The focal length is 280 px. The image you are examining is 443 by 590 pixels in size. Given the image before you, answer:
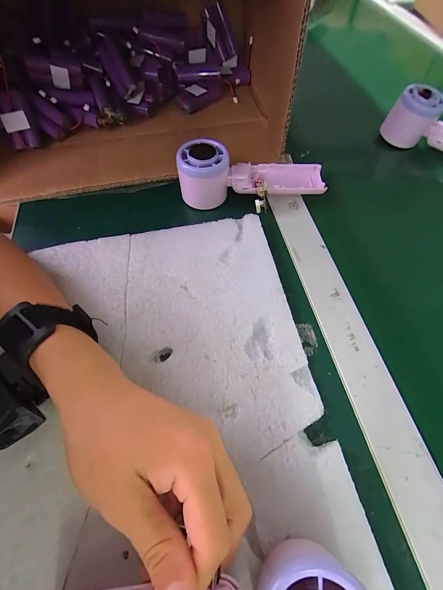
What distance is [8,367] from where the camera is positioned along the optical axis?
188 millimetres

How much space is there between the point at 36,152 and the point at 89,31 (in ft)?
0.631

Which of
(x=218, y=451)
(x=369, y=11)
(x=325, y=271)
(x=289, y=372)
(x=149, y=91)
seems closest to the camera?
(x=218, y=451)

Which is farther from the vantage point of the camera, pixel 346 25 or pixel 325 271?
pixel 346 25

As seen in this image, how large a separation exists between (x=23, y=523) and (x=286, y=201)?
1.200ft

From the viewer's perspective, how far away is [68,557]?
0.169m

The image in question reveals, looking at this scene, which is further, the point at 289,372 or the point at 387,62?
the point at 387,62

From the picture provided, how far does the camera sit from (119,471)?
135 millimetres

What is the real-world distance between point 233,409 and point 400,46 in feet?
3.900

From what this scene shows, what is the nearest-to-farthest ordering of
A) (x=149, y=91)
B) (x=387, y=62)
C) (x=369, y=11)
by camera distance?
(x=149, y=91) → (x=369, y=11) → (x=387, y=62)

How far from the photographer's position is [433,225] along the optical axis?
1.513ft

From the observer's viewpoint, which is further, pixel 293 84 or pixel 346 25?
pixel 346 25

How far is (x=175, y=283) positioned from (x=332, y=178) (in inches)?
14.33

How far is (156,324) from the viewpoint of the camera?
24.5cm

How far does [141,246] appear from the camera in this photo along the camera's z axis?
28.7 cm

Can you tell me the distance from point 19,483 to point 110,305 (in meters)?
0.139

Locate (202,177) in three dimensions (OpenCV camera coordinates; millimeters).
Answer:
(-20, -124, 289)

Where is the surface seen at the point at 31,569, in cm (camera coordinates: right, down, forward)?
(-11.4, 16.5, 16.6)

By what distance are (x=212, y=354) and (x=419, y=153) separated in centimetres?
42.5

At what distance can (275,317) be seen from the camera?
246 mm

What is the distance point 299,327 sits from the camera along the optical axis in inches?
9.93

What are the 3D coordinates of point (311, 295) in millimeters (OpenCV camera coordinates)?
(88, 1, 270)

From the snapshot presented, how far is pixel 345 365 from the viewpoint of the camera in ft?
0.769
